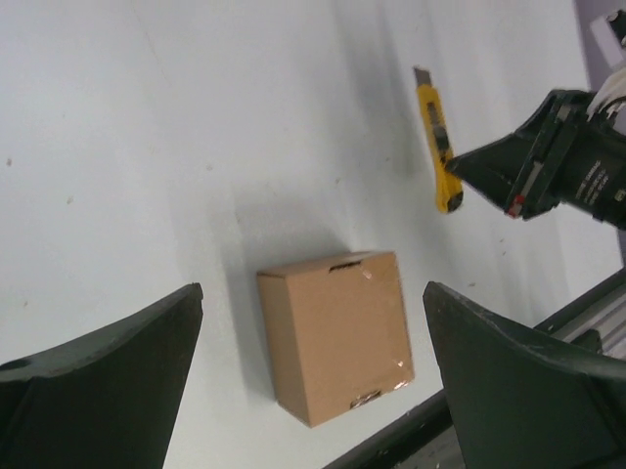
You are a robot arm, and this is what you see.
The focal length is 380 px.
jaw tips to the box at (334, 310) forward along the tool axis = 58 millimeters
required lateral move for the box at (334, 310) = right
